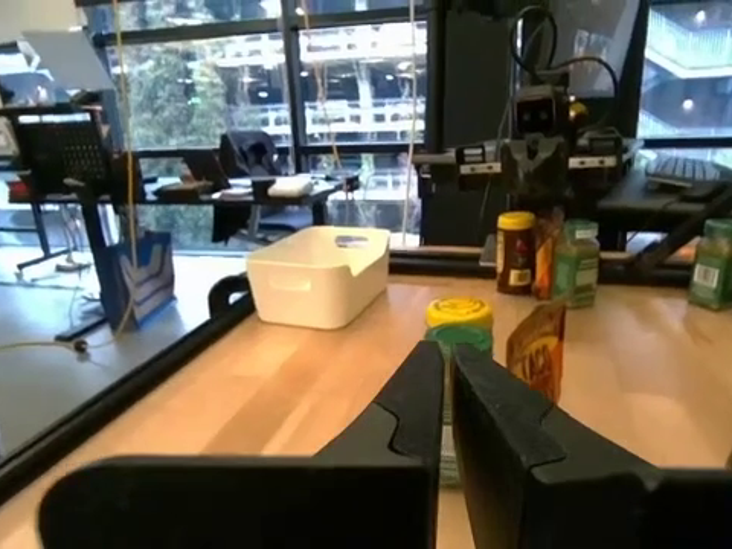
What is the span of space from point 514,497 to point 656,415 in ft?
1.341

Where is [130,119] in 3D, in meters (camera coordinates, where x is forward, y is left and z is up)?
(3.558, 1.664, 1.095)

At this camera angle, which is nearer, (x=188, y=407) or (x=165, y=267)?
(x=188, y=407)

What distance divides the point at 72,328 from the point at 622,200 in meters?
2.931

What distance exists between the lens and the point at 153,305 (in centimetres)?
300.0

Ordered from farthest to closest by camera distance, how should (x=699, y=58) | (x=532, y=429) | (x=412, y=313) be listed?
(x=699, y=58) > (x=412, y=313) > (x=532, y=429)

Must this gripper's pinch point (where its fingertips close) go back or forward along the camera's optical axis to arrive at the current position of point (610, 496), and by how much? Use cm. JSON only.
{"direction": "back", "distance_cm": 7.0}

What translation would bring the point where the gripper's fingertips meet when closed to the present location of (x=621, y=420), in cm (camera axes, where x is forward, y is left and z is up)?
(28.4, -19.5, -9.9)

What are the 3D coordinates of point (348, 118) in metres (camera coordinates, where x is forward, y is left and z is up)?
(3.446, 0.118, 1.084)

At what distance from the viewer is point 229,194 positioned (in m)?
2.233

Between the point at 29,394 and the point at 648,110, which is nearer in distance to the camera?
the point at 29,394

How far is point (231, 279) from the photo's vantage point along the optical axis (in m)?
0.670

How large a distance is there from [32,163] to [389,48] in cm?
218.6

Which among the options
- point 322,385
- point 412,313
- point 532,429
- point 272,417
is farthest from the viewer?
point 412,313

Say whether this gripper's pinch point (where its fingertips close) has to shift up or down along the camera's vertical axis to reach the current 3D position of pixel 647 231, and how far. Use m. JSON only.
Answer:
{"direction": "up", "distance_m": 0.105}

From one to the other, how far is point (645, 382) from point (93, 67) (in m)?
3.797

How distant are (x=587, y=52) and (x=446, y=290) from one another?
2.594ft

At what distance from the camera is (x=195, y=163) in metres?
2.620

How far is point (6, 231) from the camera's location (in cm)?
424.5

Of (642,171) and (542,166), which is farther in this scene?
(642,171)

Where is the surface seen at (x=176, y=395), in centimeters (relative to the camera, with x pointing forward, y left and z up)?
(47.0, 17.8, -11.4)

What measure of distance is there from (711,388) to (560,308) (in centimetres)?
20.8

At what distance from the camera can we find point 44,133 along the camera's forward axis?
2.312 metres

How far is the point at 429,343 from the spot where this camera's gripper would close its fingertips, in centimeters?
0.8

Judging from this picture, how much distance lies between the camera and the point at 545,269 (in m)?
0.641

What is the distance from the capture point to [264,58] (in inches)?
134.25

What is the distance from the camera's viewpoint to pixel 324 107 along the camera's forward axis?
343.7 cm
